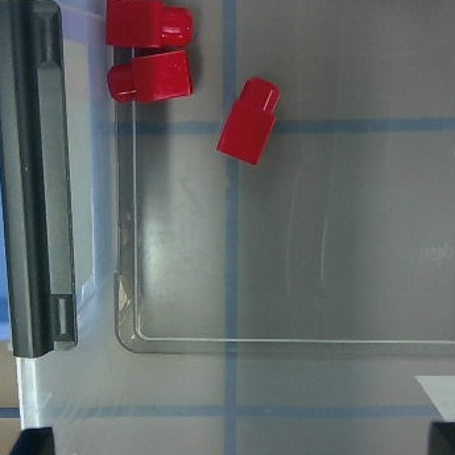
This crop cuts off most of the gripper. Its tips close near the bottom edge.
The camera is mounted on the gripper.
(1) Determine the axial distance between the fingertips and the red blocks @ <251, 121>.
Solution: 27.1 centimeters
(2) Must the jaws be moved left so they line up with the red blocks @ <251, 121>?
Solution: no
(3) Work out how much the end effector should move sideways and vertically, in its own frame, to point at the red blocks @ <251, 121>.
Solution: 2.7 centimeters to the right, then 9.4 centimeters up
